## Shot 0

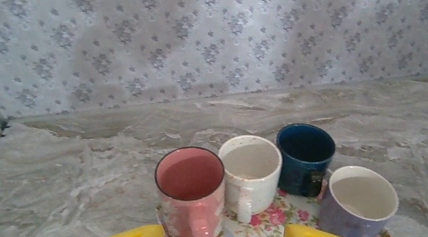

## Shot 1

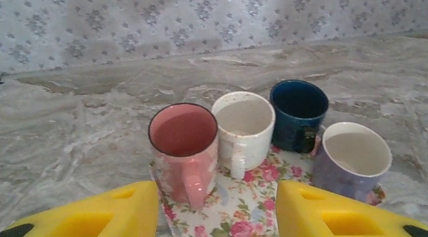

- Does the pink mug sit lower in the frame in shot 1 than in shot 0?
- No.
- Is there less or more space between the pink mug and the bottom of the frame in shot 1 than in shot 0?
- More.
